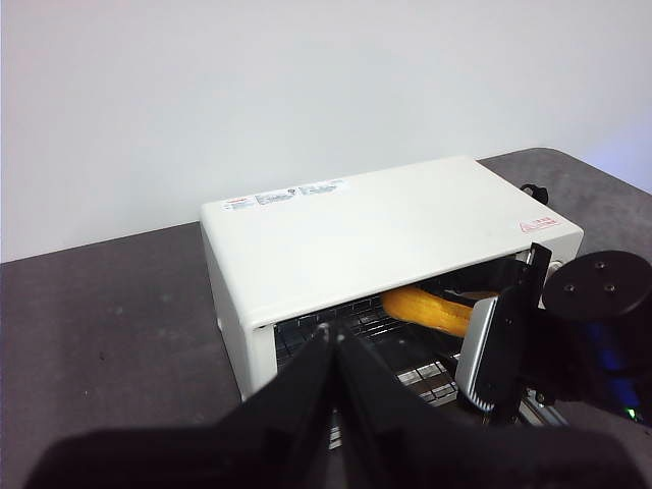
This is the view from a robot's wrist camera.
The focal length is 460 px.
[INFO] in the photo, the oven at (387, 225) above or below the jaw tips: Above.
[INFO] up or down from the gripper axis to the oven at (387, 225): Down.
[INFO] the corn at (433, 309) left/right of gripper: Right.
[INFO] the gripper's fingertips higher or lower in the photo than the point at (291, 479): Higher.
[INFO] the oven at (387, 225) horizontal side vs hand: Right.
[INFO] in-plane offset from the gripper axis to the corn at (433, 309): 0.091 m to the right and 0.135 m down.
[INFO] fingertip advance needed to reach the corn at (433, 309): 0.276 m.
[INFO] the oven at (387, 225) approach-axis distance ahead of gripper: 0.351 m.
